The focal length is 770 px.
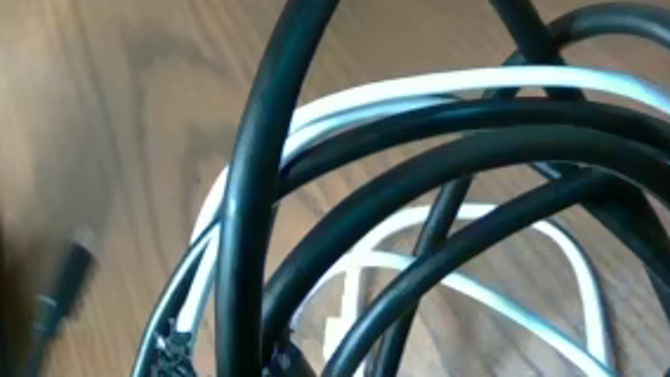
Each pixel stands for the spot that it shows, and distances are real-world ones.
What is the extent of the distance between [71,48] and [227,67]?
16.9 cm

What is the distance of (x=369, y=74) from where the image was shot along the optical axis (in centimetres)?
29.9

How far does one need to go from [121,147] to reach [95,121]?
0.038m

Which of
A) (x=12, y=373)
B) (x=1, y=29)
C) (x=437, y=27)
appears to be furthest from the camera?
(x=1, y=29)

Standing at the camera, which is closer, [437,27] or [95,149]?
[437,27]

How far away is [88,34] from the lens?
0.464 meters

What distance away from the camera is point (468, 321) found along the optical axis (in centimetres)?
24.4

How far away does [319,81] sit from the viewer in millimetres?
316

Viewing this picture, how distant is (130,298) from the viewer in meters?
0.356

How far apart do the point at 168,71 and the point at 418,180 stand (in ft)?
1.013

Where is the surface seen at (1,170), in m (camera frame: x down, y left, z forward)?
(-0.011, 0.225, 0.489)

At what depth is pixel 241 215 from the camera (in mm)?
85

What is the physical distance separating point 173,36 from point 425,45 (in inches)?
6.52

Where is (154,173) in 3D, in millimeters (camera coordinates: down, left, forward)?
(-7, 90, 373)

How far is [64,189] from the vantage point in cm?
42.6

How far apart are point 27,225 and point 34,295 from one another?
0.051 m

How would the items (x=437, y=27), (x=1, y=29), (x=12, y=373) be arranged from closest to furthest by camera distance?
1. (x=437, y=27)
2. (x=12, y=373)
3. (x=1, y=29)

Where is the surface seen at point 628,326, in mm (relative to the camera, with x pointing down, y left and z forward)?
(36, -75, 216)

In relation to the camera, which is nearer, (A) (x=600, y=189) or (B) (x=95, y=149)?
(A) (x=600, y=189)

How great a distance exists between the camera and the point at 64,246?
0.408 metres

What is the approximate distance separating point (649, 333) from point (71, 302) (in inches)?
10.95

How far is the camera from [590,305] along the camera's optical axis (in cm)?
22.3
